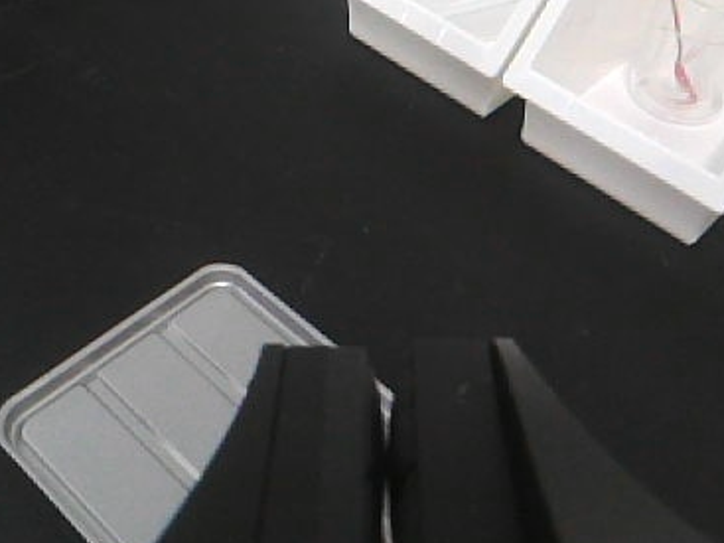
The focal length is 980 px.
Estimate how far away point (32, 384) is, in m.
0.466
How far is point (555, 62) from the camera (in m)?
0.609
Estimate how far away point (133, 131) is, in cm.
61.9
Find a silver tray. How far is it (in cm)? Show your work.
Pixel: (133, 407)
Opposite edges: (56, 505), (249, 275)
Size in the image = sqrt((249 - 56)**2 + (505 - 275)**2) = 300 px
Real size ~ 14.5 cm
Distance = focal length * real size / size in the image = 980 * 14.5 / 300 = 47.4 cm
